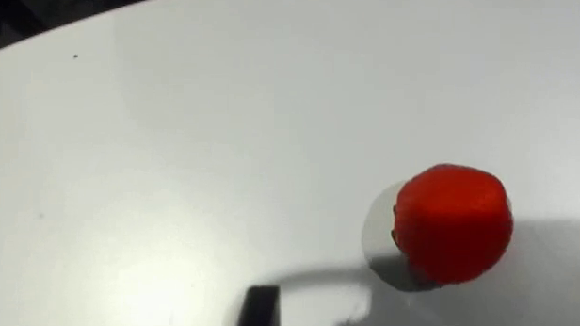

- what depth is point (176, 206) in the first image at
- Depth: 29.3cm.
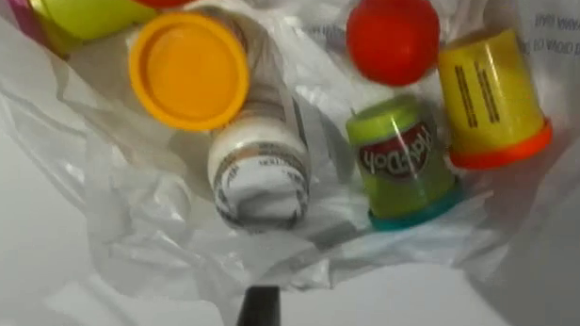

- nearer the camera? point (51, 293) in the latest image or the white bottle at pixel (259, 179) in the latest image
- The nearer one is the white bottle at pixel (259, 179) in the latest image.
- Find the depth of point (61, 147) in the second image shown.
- That's 31.3cm.
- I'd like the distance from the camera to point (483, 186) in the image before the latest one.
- 24.5cm or so.
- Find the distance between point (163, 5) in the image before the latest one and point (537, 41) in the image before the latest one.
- Somewhere around 16.2cm.
